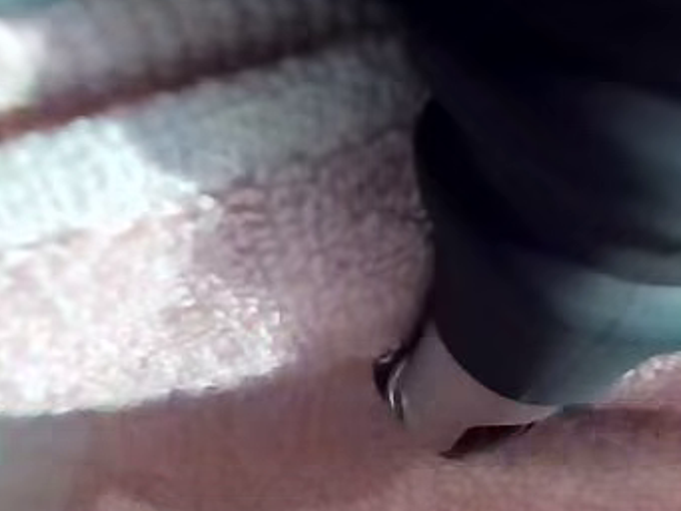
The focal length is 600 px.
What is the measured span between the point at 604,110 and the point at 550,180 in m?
0.010

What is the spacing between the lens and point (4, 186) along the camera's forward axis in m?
0.115

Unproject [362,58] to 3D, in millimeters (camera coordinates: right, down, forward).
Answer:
(5, -34, 111)

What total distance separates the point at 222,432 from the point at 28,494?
0.147ft

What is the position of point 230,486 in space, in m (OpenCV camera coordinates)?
(-0.023, 0.049, 0.130)

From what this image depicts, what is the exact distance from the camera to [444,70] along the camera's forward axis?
0.086 metres

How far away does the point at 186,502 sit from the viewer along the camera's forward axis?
0.433 feet

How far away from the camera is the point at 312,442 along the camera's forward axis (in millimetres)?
130

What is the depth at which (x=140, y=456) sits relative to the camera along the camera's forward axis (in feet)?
0.445

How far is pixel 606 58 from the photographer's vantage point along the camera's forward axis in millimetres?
64

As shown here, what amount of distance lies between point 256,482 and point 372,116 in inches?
3.10

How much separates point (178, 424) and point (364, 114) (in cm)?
7.5

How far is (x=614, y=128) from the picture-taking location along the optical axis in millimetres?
66

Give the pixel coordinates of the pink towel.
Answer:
(198, 286)

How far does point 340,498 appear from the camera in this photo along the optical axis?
0.127m
